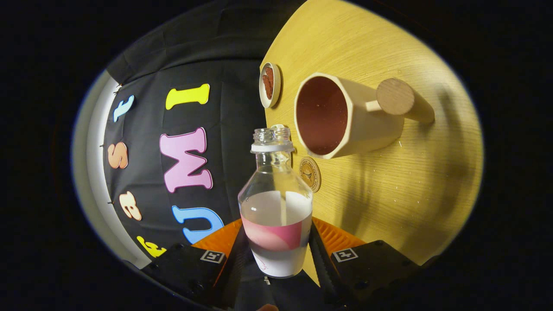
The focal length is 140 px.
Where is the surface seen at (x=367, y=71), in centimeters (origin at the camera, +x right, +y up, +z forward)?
(14.1, 16.5, 14.8)

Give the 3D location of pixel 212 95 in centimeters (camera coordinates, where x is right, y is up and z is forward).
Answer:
(-37.6, 41.9, 64.6)

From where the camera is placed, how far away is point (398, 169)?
147 mm

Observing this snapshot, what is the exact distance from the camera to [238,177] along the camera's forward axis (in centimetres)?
68.8

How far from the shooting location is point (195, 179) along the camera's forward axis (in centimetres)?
61.9

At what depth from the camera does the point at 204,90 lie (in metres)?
0.629

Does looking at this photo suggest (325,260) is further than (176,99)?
No

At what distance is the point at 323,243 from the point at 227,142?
0.680 m

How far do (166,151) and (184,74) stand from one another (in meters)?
0.583

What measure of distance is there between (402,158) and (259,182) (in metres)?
0.188

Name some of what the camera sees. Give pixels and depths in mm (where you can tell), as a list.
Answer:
- small dish (270, 84): 496 mm
- wooden table (411, 181)
- clear bottle (276, 207)
- pale cup (345, 116)
- small round coaster (310, 173): 348 mm

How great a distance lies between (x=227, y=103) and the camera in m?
0.672

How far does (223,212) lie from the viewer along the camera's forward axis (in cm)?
65.8

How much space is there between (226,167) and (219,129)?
226mm

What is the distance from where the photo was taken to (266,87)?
53.2cm

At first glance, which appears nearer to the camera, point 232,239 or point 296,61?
point 232,239

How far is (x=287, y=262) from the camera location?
10.4 cm

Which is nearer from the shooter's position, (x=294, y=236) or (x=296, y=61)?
(x=294, y=236)
